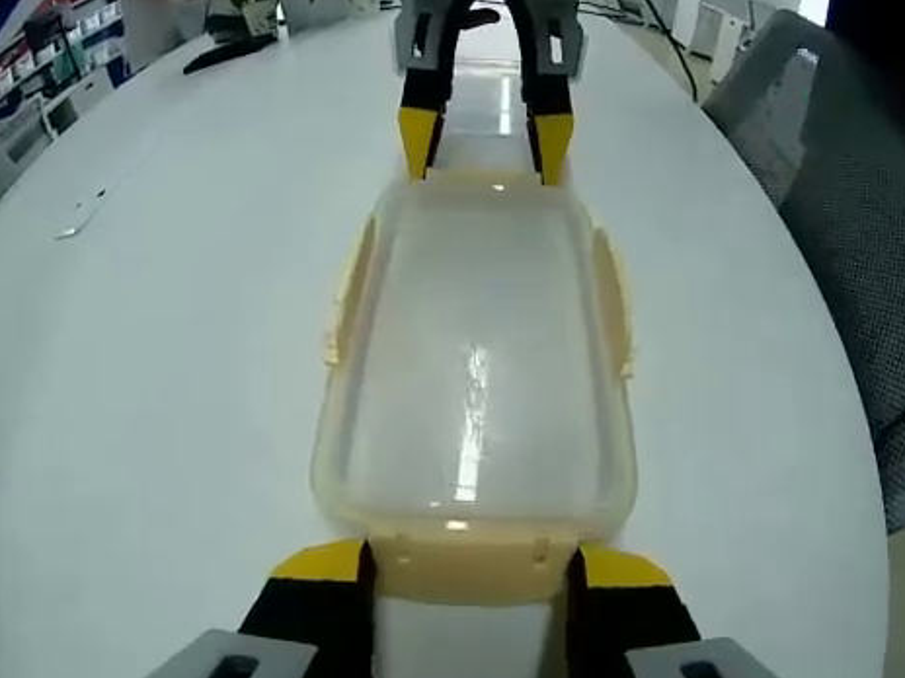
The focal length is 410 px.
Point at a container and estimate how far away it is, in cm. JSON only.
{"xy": [472, 443], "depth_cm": 14.2}
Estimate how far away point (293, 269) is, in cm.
18.5
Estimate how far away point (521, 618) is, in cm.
10.9
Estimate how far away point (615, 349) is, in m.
0.16
